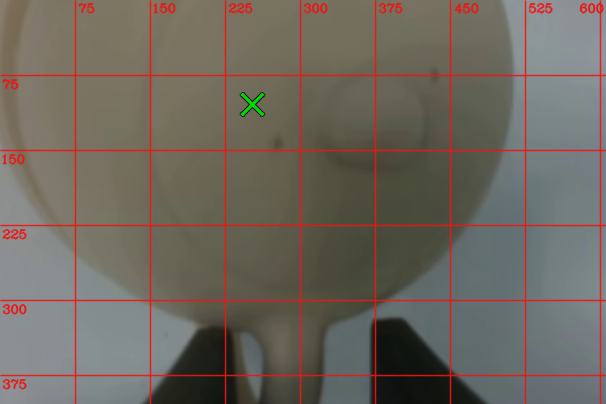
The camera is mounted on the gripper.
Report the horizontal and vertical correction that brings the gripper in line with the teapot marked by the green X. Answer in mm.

6 mm to the left / 41 mm up

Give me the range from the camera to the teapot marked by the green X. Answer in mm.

117 mm

